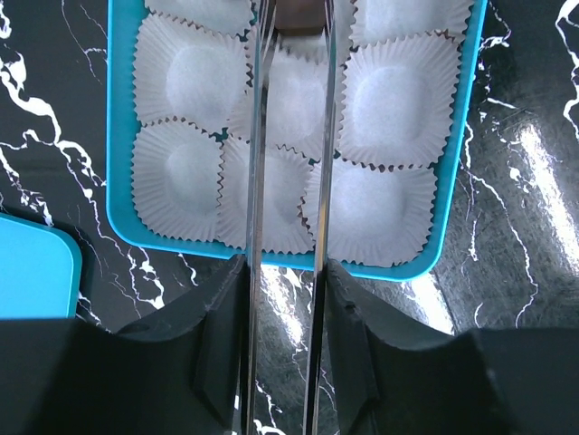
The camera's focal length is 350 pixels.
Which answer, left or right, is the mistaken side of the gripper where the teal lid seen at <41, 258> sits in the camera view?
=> right
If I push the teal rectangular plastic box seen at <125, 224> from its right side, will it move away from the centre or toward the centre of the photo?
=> away from the centre
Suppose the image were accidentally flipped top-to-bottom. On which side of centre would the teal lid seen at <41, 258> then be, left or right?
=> left
